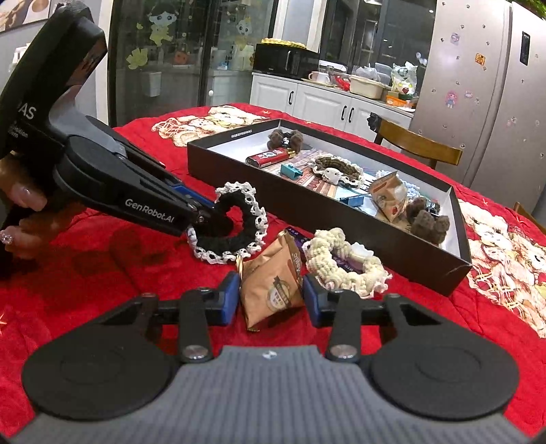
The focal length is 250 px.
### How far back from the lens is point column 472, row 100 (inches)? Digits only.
34.8

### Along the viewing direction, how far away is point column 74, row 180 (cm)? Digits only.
8.9

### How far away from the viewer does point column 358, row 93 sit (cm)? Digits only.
162.7

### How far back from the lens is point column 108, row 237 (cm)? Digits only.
18.9

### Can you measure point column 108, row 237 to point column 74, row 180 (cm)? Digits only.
11.8

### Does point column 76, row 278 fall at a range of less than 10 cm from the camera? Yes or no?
no

